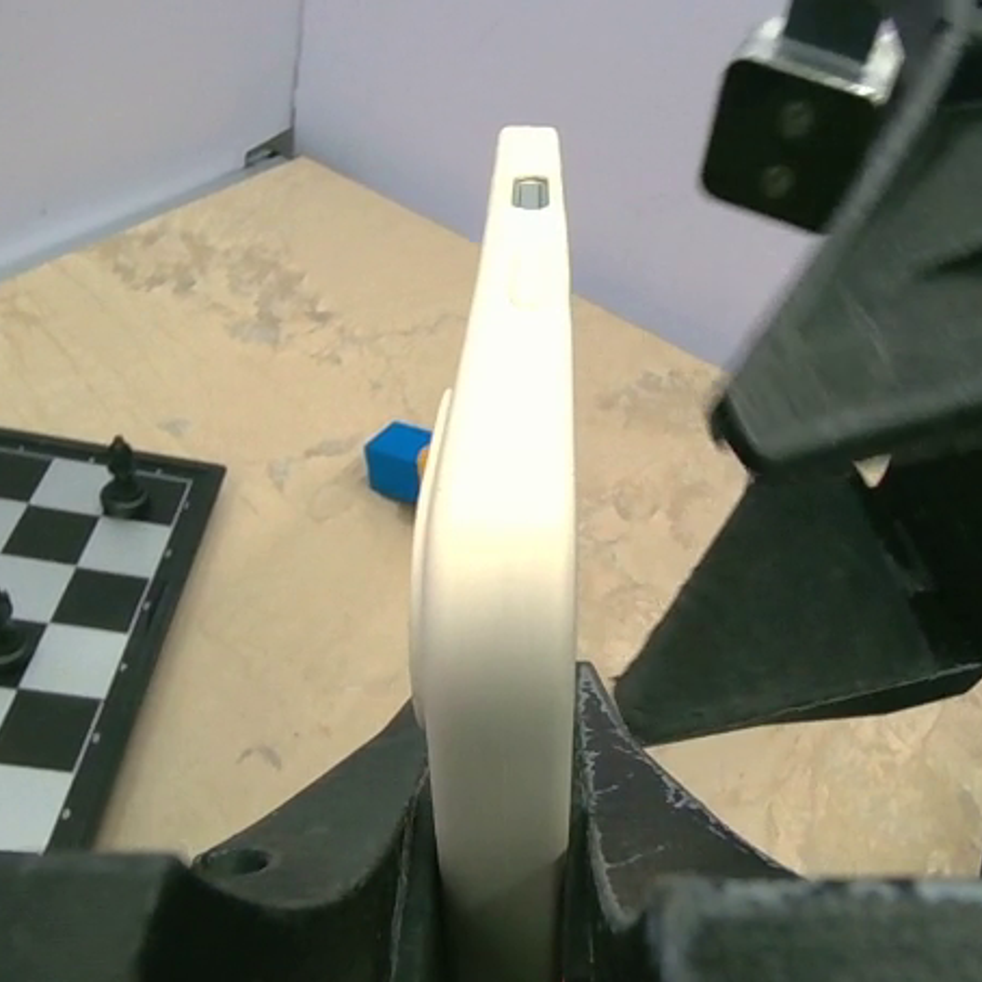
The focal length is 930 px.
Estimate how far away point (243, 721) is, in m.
0.439
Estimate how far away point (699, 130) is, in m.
0.681
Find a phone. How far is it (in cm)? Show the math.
Location: (500, 520)
Opposite edges: (412, 579), (576, 579)
Apparent span = 576 - 412 = 164 px
Physical span ≈ 1.4 cm
Depth = focal length · physical span / apparent span = 930 · 1.4 / 164 = 7.9 cm
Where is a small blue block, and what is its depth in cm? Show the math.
Location: (396, 459)
Opposite edges: (385, 495), (403, 419)
Apparent span = √((403 - 385)² + (495 - 419)²) = 78 px
Physical span ≈ 4.6 cm
Depth = focal length · physical span / apparent span = 930 · 4.6 / 78 = 54.8 cm
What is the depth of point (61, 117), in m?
0.635
